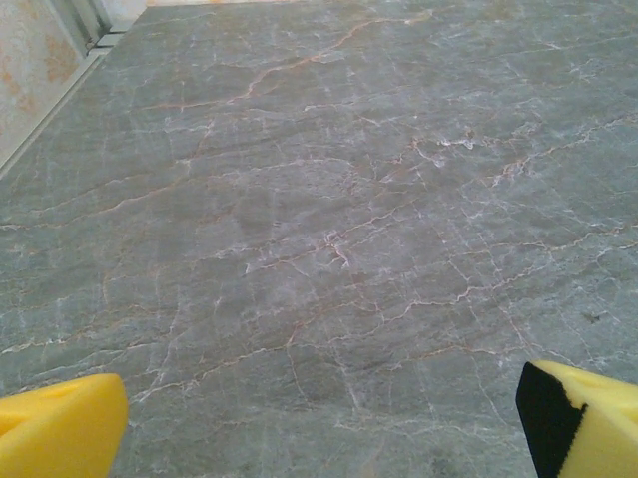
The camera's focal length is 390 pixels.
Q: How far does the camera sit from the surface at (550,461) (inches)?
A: 3.3
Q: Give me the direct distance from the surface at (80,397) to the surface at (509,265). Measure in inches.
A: 6.9
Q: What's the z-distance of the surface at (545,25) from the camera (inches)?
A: 12.5
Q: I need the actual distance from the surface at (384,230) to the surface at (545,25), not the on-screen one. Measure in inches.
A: 10.0
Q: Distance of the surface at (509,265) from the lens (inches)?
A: 7.2
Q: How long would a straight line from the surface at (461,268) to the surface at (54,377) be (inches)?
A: 7.4
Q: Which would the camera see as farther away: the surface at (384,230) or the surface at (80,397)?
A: surface at (384,230)
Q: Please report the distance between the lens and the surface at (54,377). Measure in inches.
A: 6.6
